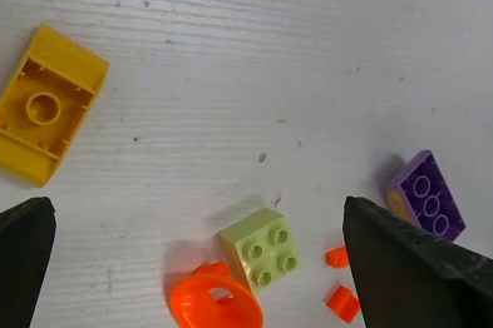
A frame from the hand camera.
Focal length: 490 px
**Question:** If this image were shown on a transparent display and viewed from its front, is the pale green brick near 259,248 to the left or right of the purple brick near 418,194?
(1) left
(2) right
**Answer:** (1)

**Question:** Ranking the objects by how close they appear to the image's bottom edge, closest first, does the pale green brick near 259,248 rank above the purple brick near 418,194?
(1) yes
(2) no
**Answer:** (1)

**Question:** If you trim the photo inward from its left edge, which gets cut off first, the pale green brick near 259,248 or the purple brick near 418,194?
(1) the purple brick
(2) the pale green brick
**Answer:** (2)

